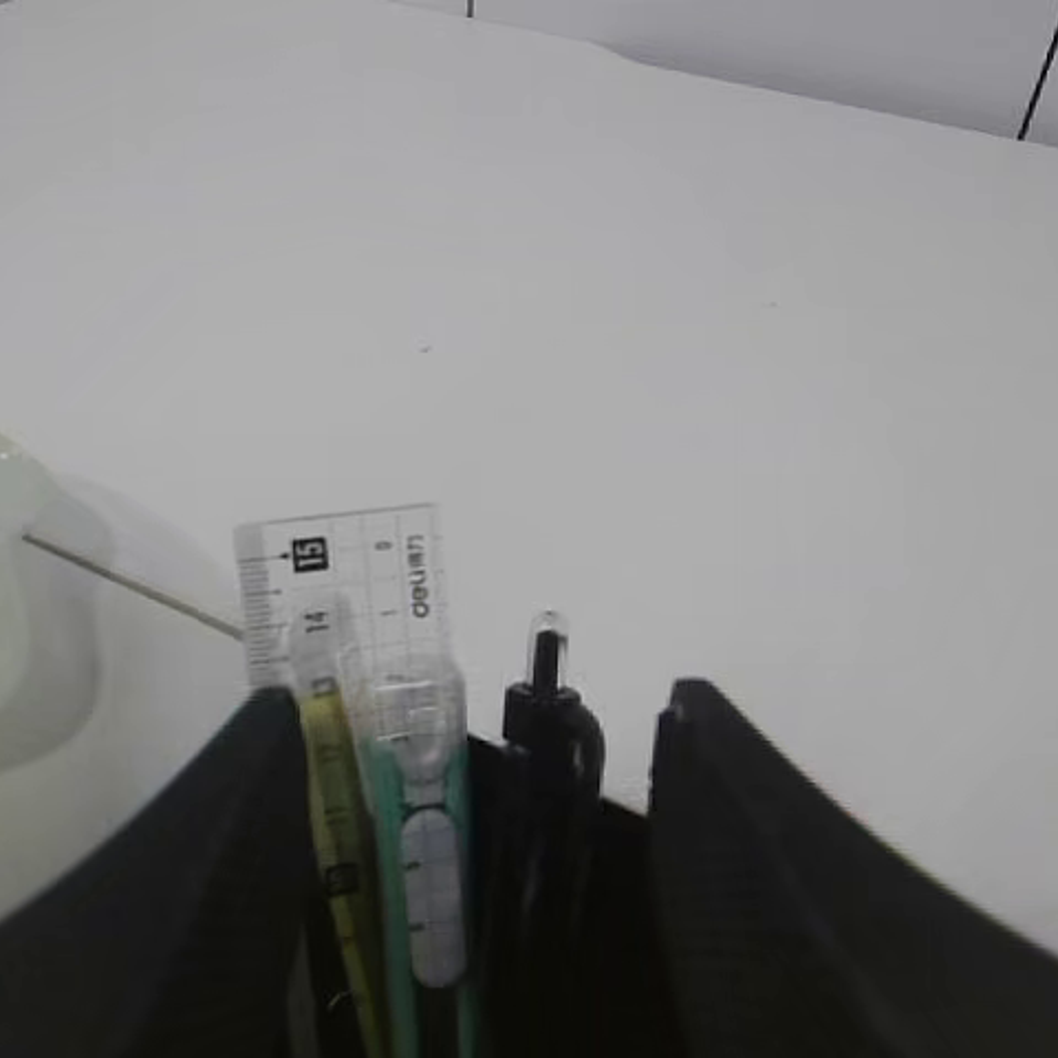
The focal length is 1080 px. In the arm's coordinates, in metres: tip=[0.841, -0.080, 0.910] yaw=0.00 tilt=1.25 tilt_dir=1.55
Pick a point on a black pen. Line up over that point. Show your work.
Black pen: pixel (549, 741)
Spot straight below the gripper: (451, 975)
Offset right in the image: about 0.014 m
Offset up in the image: about 0.024 m
Image right, in the arm's axes = (cos(yaw), sin(yaw)) = (cos(0.00), sin(0.00)) = (1.000, 0.000)
Image up, in the arm's axes = (-sin(yaw), cos(yaw)) = (0.000, 1.000)
Move = offset right * image right + offset up * image up = 0.014 * (1.000, 0.000) + 0.024 * (0.000, 1.000) = (0.014, 0.024) m
Goal = tip + move = (0.841, -0.080) + (0.014, 0.024) = (0.855, -0.056) m
Distance to move = sqrt(0.014^2 + 0.024^2) = 0.028 m
Lined up before the move (within 0.02 m)? 0.028 >= 0.02, so no
